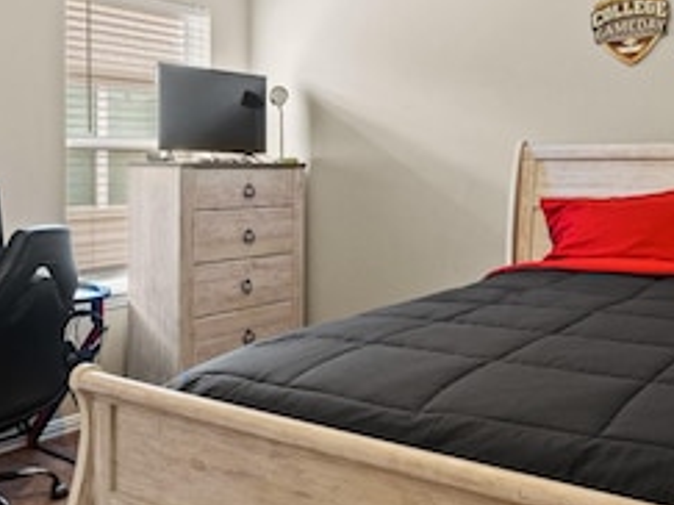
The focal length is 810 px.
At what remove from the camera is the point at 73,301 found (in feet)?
9.54

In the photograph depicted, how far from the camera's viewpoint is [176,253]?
3467 mm

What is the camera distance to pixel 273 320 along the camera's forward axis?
3947mm

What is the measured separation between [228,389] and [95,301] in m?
1.90

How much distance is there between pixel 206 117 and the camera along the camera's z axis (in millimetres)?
3796

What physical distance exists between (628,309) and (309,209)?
2381 mm

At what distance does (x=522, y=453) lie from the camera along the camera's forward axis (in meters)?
1.12

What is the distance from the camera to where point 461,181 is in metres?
3.67

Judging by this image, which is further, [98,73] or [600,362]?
[98,73]

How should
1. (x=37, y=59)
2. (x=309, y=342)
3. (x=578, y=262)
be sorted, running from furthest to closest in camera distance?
(x=37, y=59) → (x=578, y=262) → (x=309, y=342)

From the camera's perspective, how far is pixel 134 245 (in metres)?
3.66

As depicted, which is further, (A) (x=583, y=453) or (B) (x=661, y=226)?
(B) (x=661, y=226)

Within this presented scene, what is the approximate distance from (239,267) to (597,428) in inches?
108

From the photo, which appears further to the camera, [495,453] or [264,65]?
[264,65]

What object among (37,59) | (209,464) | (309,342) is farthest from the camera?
(37,59)

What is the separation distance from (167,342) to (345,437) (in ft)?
8.08

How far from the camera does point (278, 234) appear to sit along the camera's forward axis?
3929 millimetres

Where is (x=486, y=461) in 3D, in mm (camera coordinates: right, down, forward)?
(210, 287, 1141)

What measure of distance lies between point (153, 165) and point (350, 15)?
4.15 feet

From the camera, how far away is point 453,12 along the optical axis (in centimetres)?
364

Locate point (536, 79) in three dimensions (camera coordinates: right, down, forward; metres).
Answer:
(0.87, -0.76, 3.42)

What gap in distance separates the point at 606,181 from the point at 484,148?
0.62 metres

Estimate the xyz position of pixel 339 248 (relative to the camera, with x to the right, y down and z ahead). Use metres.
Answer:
(0.02, -0.03, 4.10)
